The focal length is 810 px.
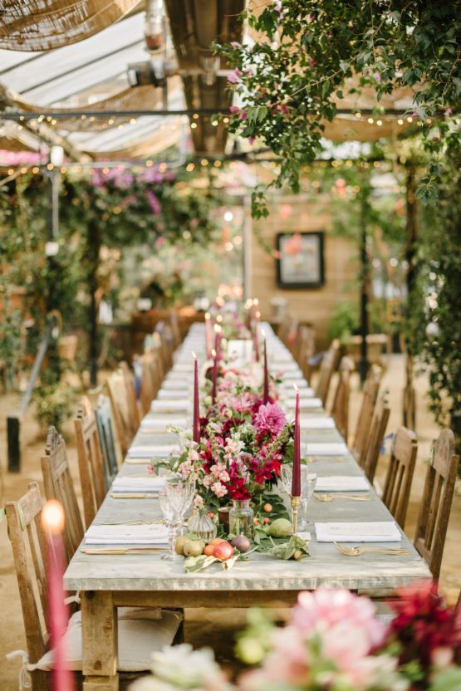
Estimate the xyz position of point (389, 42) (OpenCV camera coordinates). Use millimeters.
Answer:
(602, -1148, 3055)

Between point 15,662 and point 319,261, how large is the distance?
10548mm

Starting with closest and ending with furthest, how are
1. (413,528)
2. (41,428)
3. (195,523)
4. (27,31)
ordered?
1. (195,523)
2. (27,31)
3. (413,528)
4. (41,428)

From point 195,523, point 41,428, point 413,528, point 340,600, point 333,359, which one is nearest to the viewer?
point 340,600

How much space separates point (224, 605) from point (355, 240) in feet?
33.1

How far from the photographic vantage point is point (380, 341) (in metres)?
11.7

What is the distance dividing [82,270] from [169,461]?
860 cm

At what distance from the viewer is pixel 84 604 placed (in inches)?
87.9

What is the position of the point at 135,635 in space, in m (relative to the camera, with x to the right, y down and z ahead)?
(-0.30, 0.92, 2.54)

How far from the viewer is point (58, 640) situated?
143 centimetres

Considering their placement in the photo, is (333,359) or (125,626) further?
(333,359)

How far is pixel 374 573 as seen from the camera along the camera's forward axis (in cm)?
221

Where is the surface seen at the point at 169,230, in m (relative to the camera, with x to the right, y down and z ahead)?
(-0.84, -1.59, 11.11)

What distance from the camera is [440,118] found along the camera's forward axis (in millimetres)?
3424

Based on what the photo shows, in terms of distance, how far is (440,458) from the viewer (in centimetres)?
288

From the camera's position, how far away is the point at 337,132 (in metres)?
5.82

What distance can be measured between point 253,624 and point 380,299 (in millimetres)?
9929

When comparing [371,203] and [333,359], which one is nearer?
[333,359]

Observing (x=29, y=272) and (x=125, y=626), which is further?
(x=29, y=272)

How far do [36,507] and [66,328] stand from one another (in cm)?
1056

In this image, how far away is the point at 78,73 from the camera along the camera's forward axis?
562 cm

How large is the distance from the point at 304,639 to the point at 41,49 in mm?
3247

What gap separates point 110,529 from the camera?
2539 millimetres
